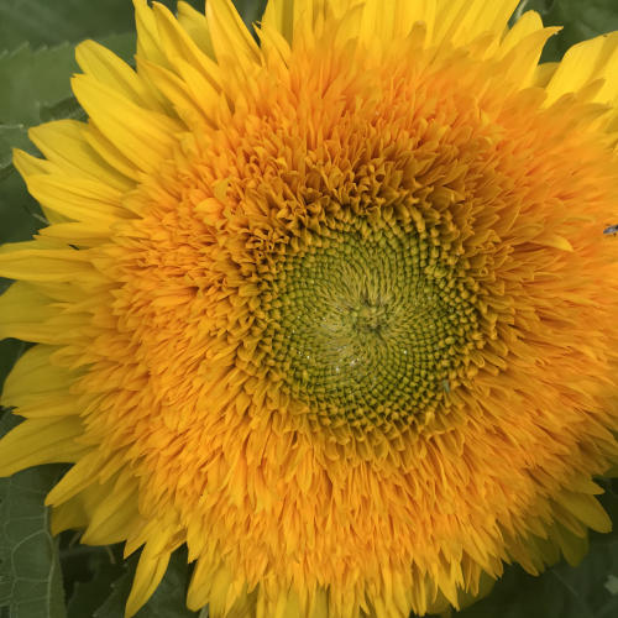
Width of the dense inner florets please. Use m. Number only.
0.050

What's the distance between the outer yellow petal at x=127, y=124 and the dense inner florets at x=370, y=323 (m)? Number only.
0.074

